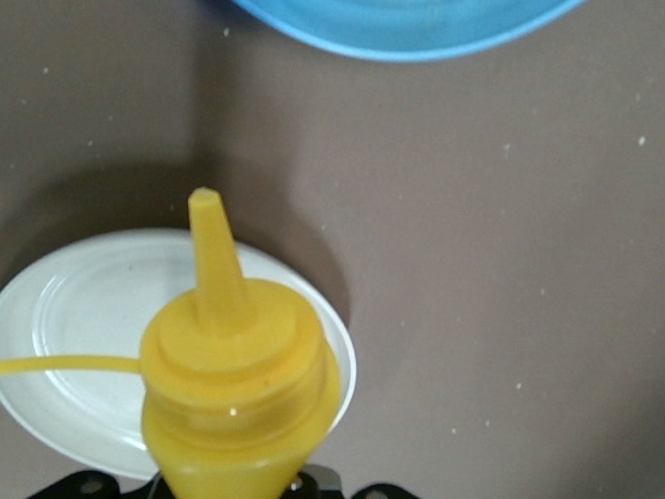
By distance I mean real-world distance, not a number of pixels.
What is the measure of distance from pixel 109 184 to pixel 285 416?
0.567ft

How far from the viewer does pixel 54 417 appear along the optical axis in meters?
0.301

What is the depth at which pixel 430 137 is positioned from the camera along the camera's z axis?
0.791ft

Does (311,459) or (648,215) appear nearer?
(648,215)

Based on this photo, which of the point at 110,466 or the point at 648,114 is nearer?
the point at 648,114

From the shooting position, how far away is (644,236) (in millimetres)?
289

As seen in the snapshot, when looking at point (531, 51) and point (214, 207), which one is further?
point (531, 51)

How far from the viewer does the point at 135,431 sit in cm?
32.4

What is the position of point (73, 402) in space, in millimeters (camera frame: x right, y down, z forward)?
(-158, 93, 304)

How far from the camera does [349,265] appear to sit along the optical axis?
0.911ft

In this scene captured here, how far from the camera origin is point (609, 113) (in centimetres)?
24.5

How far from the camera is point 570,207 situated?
0.273 meters

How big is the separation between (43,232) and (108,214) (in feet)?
0.114

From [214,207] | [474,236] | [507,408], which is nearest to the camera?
[214,207]

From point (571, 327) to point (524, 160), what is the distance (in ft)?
0.418

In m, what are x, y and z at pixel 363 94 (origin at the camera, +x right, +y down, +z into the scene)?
(0.013, -0.066, 0.226)

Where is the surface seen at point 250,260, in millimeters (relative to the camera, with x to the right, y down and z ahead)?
(-38, 5, 239)

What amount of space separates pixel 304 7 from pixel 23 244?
176 mm

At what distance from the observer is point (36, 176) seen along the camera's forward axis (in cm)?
22.8

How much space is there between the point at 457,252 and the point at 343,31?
0.137 metres

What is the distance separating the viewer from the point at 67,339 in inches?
10.94

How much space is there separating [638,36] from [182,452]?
0.239 meters

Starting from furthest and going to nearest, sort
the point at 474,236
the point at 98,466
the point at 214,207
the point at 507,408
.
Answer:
1. the point at 507,408
2. the point at 98,466
3. the point at 474,236
4. the point at 214,207
